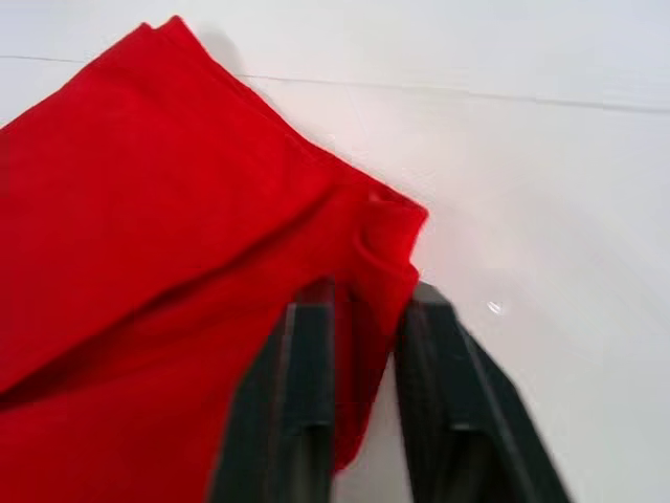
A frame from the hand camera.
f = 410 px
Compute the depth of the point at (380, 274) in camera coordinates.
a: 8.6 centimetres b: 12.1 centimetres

a

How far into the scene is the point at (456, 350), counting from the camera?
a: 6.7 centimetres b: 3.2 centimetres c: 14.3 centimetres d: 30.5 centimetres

a

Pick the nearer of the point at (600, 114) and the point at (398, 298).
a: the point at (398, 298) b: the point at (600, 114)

a

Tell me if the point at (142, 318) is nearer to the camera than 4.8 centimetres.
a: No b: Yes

a

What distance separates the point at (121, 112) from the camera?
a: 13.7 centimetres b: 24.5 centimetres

a

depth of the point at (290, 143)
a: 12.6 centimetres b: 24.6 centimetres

a

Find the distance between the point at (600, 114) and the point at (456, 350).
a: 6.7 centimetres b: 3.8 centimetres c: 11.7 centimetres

c

